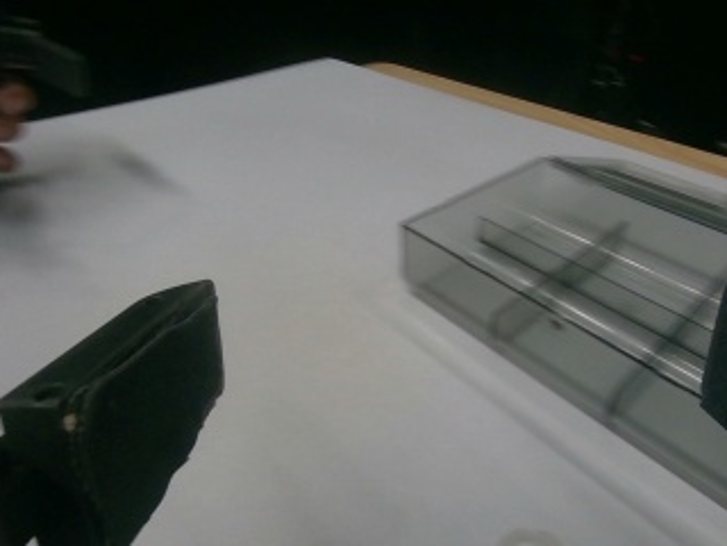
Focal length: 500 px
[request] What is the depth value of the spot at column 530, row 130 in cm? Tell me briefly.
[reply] Maybe 44.9 cm.
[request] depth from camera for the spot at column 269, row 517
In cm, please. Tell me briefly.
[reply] Approximately 17.6 cm.
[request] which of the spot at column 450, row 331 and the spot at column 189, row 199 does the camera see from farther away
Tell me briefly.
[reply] The spot at column 189, row 199 is further.
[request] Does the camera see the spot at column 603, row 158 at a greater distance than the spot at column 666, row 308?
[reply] Yes
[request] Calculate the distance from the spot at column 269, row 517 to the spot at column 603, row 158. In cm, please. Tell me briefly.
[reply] ~37.1 cm
